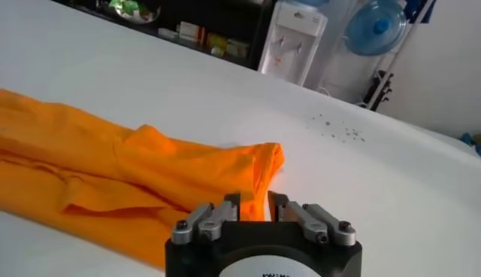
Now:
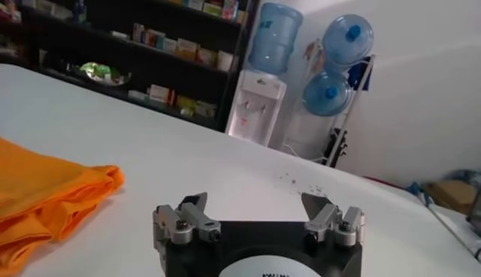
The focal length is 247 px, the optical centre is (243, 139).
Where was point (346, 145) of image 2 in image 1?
[390, 90]
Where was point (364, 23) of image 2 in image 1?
out of view
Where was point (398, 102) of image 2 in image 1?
[465, 38]
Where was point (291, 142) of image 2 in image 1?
[328, 86]
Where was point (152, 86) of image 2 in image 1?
[182, 23]
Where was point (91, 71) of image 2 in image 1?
[120, 7]
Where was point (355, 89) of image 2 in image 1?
[412, 22]
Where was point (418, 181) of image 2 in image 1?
[470, 133]
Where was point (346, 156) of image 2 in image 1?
[389, 102]
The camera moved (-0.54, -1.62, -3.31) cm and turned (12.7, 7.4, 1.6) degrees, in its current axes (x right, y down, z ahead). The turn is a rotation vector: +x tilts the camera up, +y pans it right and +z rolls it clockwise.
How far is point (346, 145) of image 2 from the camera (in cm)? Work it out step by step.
In image 1: (390, 90)
Lens distortion: small
Without the rotation = (390, 90) rotated by (-12.7, -7.4, -1.6) degrees = (347, 143)
Parallax in y = 143 - 145 = -2 px, too small to triangulate
Estimated depth ~ 177.3 cm
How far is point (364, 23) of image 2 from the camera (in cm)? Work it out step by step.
In image 1: out of view, so can't triangulate
Estimated depth ~ 131.2 cm
